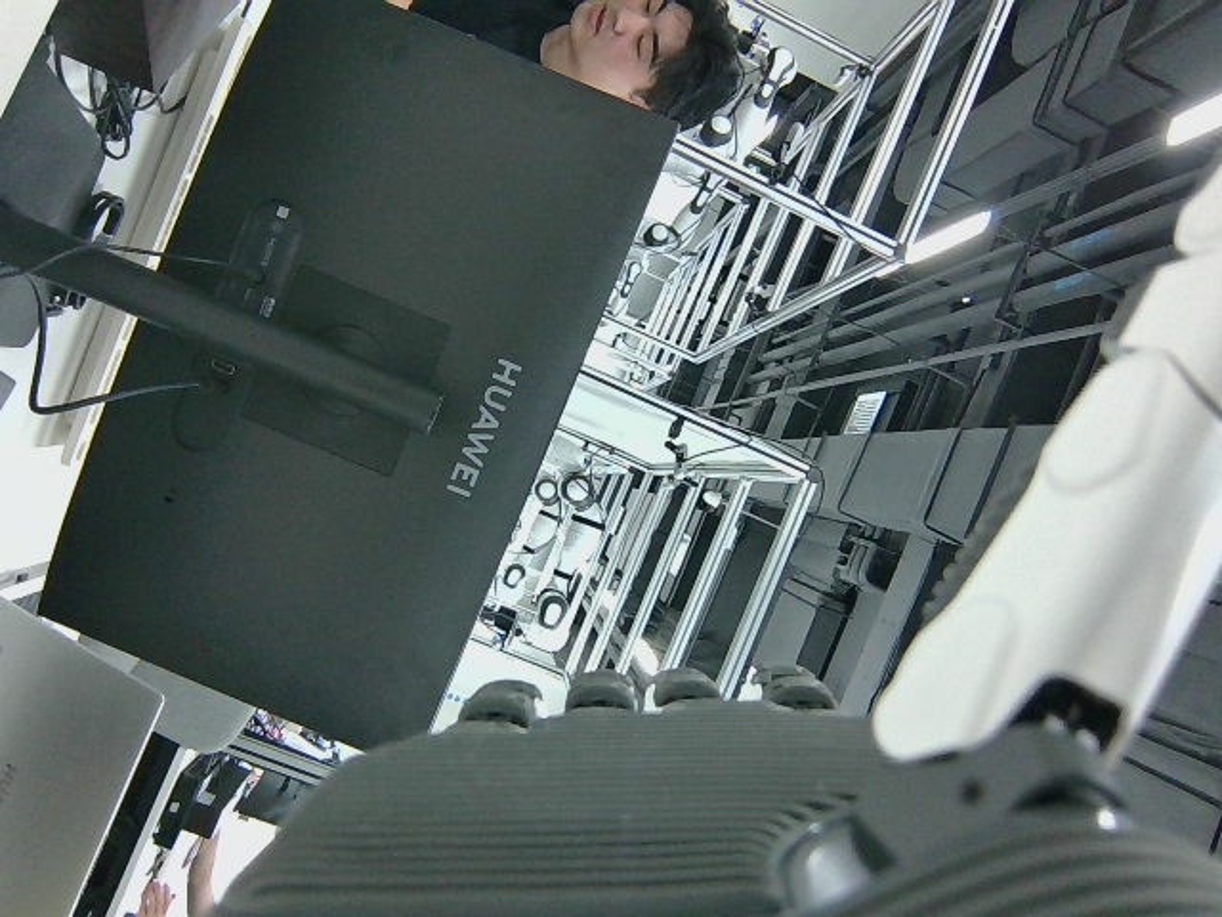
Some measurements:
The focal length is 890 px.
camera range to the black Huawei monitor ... 26 inches
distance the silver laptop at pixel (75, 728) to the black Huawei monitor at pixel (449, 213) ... 21 inches
